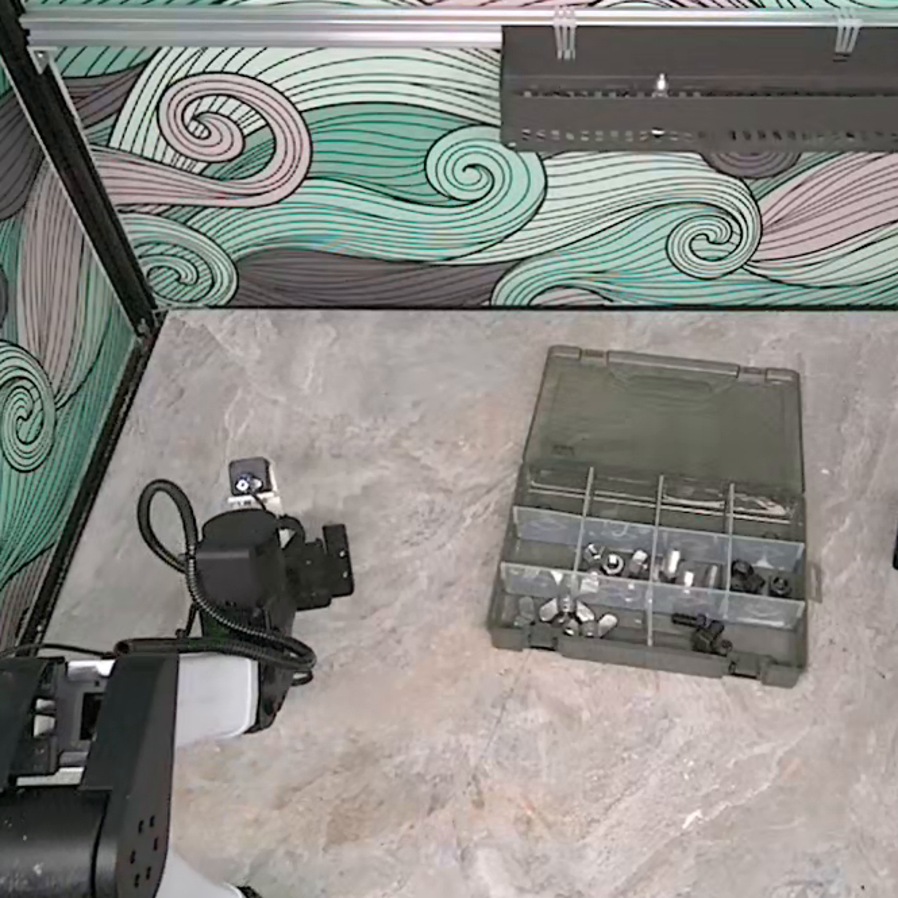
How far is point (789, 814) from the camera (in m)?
0.850
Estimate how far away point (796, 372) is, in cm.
117.6
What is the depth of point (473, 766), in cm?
87.4
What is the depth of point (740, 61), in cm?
97.0
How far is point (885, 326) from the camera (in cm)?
122.4
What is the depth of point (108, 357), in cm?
119.7
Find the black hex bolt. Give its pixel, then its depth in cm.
(706, 639), 93.4 cm
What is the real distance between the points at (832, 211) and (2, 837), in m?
1.014
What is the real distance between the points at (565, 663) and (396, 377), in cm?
41.9
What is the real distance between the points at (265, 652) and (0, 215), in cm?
56.6
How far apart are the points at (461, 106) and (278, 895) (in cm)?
77.9
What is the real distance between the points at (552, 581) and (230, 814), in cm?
35.4
